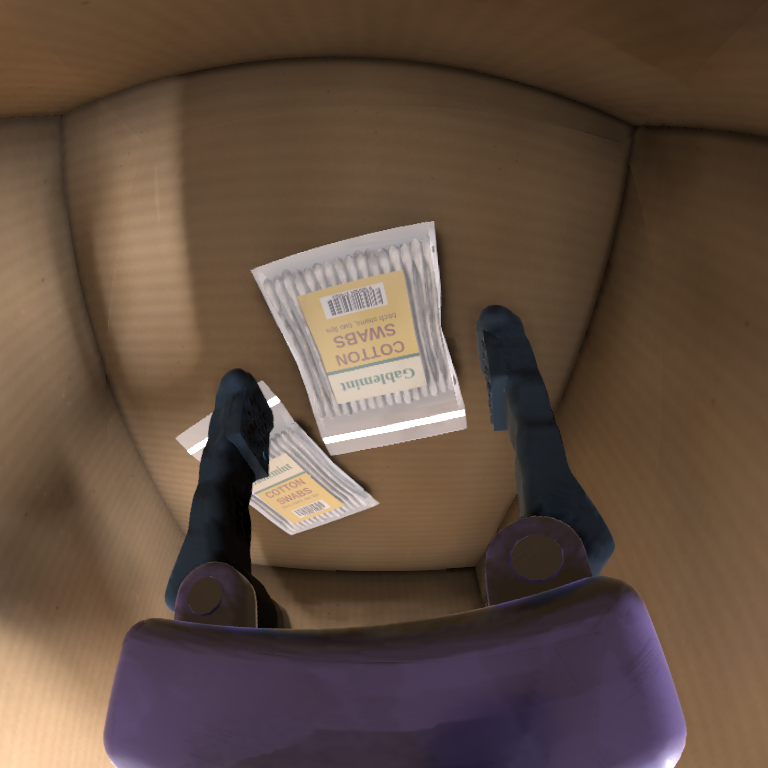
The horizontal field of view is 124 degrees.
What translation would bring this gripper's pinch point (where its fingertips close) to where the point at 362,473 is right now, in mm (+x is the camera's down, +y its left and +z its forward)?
(62, 7, 81)

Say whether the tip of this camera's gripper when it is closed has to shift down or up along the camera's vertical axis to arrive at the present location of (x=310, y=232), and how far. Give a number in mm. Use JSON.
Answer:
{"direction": "up", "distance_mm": 57}

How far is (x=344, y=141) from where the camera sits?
0.376 ft

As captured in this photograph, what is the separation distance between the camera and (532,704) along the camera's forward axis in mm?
25

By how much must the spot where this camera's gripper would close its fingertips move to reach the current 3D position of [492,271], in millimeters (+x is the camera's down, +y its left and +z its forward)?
(-44, -55, 12)

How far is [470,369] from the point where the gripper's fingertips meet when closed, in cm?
6.5

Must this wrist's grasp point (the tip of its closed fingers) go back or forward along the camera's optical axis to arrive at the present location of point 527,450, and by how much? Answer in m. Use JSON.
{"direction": "back", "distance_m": 0.062}

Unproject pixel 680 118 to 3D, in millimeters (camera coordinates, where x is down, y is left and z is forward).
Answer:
(-97, -108, 70)

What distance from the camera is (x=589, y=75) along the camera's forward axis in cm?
6.9

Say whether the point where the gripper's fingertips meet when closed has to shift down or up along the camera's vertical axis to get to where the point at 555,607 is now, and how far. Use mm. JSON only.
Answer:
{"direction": "down", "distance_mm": 34}

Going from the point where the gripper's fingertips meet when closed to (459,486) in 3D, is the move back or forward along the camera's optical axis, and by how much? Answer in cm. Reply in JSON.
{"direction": "forward", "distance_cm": 9.5}

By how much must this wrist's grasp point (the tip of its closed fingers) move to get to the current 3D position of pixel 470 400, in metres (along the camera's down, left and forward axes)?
(0.015, -0.054, 0.053)

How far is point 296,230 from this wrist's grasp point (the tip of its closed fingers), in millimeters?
65

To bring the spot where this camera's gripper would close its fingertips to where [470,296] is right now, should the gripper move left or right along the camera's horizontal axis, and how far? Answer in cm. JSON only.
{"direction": "right", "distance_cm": 4.6}

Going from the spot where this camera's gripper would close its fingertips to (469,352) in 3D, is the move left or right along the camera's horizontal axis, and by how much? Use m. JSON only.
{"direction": "right", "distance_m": 0.049}

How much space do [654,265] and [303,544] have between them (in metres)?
0.30

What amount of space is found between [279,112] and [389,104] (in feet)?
0.14

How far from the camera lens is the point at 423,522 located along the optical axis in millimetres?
253

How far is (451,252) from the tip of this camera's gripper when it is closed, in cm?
6.2

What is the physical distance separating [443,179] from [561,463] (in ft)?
0.38
